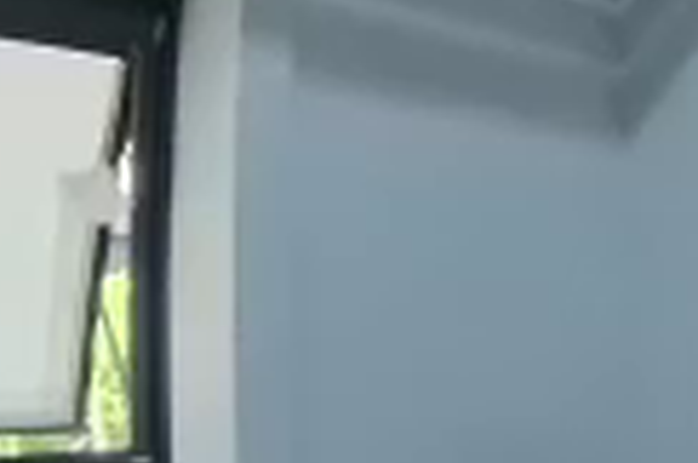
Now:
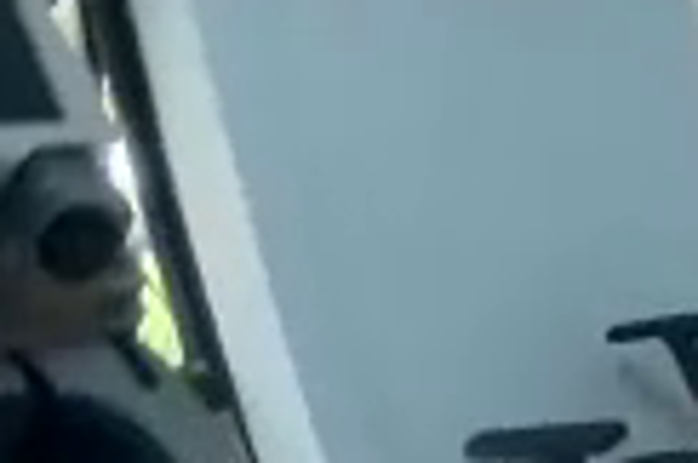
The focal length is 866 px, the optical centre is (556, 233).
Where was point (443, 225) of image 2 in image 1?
[421, 381]
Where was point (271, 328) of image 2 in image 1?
[226, 443]
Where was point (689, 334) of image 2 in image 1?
out of view
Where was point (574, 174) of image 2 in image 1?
[561, 356]
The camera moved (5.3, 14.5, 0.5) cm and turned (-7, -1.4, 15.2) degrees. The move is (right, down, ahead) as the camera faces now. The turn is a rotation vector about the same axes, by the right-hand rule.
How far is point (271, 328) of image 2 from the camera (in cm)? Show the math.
Match in image 1: (226, 443)
Lens distortion: too large to triangulate
Estimated depth ≈ 136.5 cm
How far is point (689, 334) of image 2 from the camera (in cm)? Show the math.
Match in image 1: out of view, so can't triangulate
Estimated depth ≈ 163.9 cm
